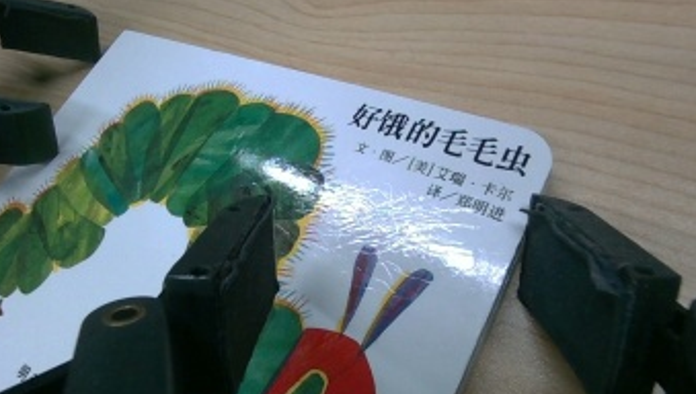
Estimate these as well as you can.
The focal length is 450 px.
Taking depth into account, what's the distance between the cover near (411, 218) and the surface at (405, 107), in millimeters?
34 mm or so.

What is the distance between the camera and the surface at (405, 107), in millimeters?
126 mm.

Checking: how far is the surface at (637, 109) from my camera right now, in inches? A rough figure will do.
Looks like 4 in.

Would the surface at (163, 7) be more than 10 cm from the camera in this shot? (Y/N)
Y.

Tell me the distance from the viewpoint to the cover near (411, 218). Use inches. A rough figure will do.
The camera is 4 in from the cover near (411, 218).

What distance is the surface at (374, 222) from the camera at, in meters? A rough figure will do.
Estimated at 0.11 m.

